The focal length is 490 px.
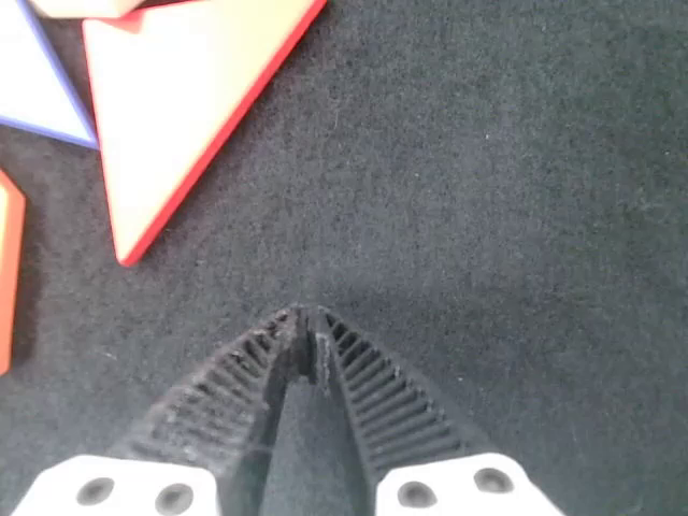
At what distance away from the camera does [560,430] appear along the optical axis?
0.14 m

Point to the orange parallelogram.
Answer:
(5, 270)

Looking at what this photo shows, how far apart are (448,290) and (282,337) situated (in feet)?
0.17

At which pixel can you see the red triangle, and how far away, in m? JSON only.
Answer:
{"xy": [182, 97], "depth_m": 0.136}

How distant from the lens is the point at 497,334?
0.451ft

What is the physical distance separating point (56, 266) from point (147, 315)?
0.093 ft

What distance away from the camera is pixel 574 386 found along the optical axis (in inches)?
5.39

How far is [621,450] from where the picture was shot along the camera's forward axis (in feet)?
0.45

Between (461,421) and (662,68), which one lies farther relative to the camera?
(662,68)

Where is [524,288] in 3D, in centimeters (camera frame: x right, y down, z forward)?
(5.3, 1.1, 13.8)

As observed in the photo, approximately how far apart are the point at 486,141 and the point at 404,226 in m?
0.03

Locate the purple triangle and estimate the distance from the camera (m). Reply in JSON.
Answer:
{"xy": [33, 86], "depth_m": 0.131}

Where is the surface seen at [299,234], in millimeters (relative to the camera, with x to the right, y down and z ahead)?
(-11, -4, 139)

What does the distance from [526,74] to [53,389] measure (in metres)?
0.16

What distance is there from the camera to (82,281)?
0.445 feet

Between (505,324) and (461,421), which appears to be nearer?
(461,421)

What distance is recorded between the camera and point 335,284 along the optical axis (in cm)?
13.8

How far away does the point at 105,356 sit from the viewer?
0.446 feet

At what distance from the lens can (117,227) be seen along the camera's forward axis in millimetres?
132
